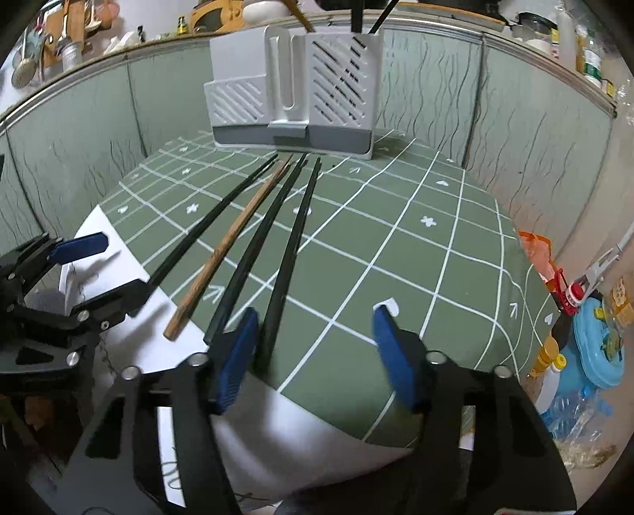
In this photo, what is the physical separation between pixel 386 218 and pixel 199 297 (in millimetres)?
155

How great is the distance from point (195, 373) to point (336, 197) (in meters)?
0.187

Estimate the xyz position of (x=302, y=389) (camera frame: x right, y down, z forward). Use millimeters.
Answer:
(-6, 65, 102)

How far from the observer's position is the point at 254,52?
22.5cm

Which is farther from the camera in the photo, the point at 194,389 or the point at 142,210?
the point at 142,210

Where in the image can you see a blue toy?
[598, 349]

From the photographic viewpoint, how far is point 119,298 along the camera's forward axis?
0.337ft

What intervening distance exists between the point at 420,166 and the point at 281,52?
0.228 meters

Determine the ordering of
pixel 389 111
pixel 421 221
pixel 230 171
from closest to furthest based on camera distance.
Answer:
pixel 421 221 < pixel 230 171 < pixel 389 111

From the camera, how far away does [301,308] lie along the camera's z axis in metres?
0.136

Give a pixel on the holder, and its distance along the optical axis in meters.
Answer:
[293,91], 0.249 meters

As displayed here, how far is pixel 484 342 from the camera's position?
11.5cm

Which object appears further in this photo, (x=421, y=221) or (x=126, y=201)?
(x=126, y=201)

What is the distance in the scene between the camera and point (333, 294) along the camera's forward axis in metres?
0.143

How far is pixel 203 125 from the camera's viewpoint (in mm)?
790

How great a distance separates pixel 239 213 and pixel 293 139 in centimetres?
15.0

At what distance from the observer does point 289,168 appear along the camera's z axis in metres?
0.263

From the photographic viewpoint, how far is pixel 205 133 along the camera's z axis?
15.88 inches

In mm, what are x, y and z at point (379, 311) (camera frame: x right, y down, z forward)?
(32, 29, 117)
